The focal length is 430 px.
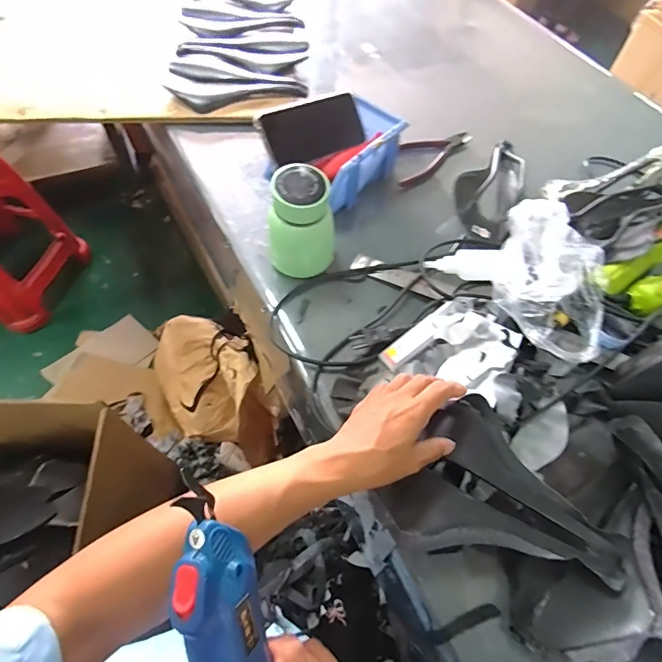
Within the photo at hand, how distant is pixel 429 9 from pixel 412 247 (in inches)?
21.34

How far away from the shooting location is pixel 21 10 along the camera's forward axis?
111.0cm

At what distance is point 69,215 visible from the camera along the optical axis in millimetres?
1732

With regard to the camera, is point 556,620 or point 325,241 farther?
point 325,241

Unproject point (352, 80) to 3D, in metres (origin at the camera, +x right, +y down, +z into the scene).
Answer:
(0.041, -0.480, 0.835)

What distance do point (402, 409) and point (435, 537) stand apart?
125 mm

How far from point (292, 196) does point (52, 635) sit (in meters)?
0.405

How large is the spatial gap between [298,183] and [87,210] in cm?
164.9

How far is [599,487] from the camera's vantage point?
42.7 centimetres

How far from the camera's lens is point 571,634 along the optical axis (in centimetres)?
35.0

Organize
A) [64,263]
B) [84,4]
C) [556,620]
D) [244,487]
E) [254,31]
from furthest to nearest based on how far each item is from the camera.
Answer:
[64,263] → [84,4] → [254,31] → [556,620] → [244,487]

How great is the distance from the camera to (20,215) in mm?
1547

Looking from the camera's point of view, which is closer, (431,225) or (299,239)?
(299,239)

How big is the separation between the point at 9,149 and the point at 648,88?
97.42 inches

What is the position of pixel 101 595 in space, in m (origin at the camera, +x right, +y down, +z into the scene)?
(-0.143, 0.165, 0.263)

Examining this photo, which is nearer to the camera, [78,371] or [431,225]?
[431,225]

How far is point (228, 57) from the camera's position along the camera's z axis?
2.596 feet

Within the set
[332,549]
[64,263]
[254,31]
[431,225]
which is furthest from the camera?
[64,263]

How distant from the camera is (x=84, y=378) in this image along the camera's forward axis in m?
1.349

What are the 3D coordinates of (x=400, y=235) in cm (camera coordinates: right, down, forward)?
(11.0, -14.9, 67.8)

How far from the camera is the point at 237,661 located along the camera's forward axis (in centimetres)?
22.9

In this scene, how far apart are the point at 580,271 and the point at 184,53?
0.757 metres

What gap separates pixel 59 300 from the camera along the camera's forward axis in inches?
60.48
